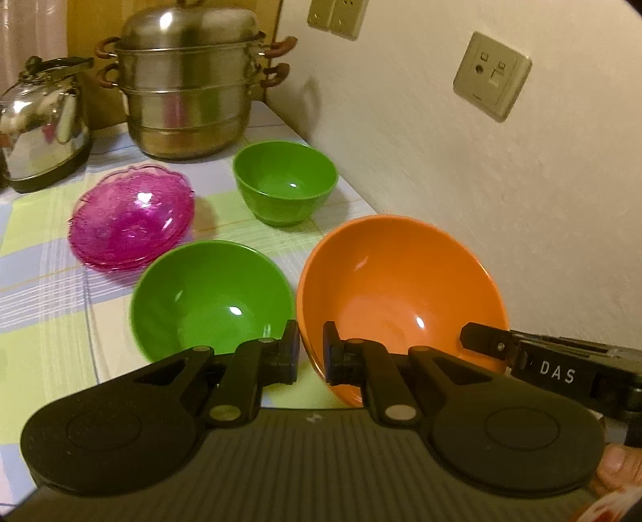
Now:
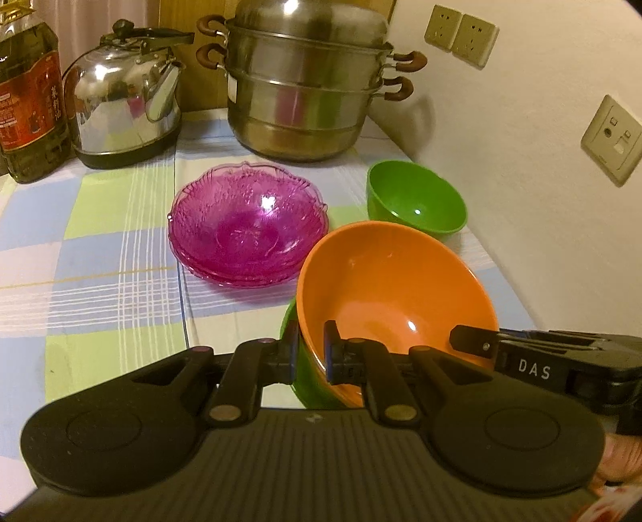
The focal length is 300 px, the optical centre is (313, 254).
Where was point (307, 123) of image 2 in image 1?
[192, 121]
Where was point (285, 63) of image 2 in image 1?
[164, 73]
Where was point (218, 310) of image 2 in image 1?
[110, 296]
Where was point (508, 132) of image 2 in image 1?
[384, 94]
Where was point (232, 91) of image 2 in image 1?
[126, 106]
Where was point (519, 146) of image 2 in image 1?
[395, 105]
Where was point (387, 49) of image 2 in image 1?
[256, 40]
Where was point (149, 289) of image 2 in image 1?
[61, 286]
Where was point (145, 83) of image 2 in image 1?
[53, 111]
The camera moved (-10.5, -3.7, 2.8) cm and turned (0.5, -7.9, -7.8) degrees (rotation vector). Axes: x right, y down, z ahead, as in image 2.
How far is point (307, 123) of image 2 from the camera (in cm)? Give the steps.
In image 1: (192, 121)
Lens distortion: too large to triangulate
Depth ≈ 43.6 cm
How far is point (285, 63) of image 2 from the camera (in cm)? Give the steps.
In image 1: (164, 73)
Lens distortion: too large to triangulate
Depth ≈ 36.2 cm
